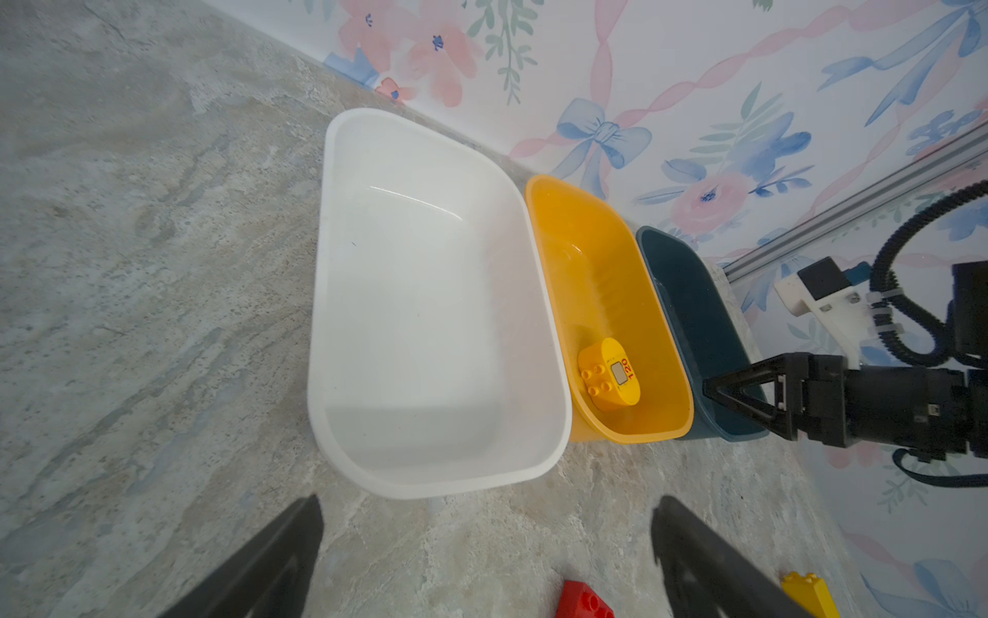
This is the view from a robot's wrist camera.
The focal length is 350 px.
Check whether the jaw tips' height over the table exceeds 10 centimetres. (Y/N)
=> Y
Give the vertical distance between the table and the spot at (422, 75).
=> 2 centimetres
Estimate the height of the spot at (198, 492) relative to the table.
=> 0 centimetres
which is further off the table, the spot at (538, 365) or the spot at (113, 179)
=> the spot at (538, 365)
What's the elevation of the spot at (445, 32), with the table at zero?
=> 7 centimetres
